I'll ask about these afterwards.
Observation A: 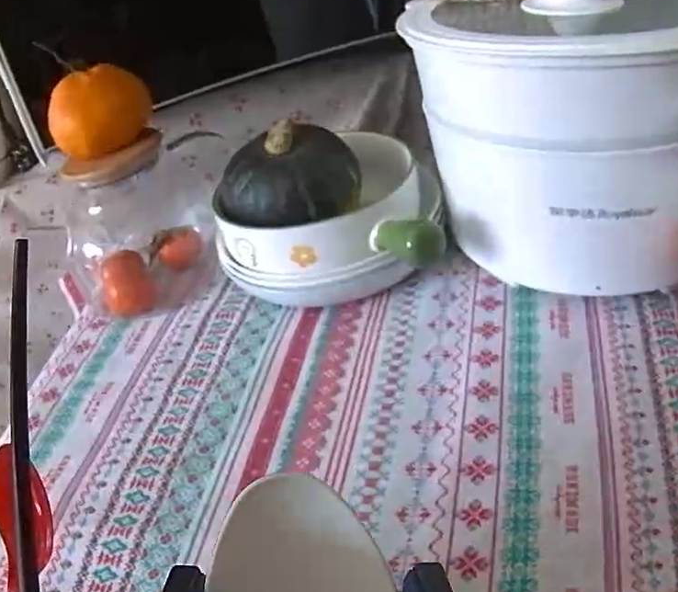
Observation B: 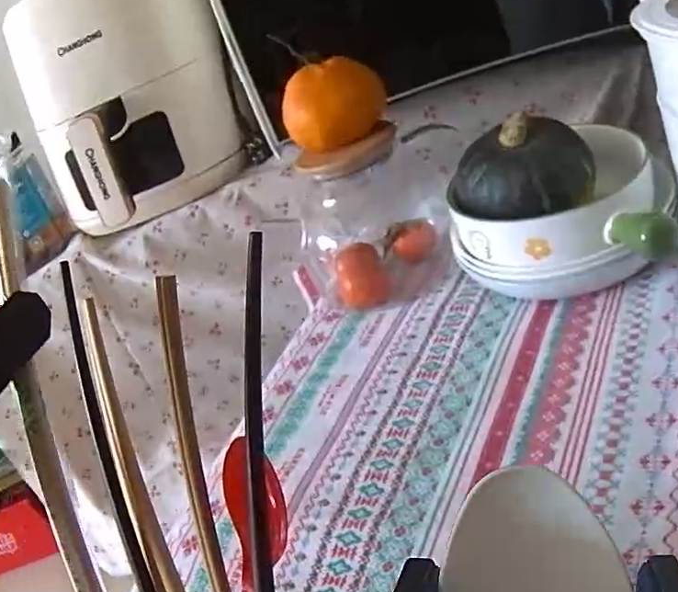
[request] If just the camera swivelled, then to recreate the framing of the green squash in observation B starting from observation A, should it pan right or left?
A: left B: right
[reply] A
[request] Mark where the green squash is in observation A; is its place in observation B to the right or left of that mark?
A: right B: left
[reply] A
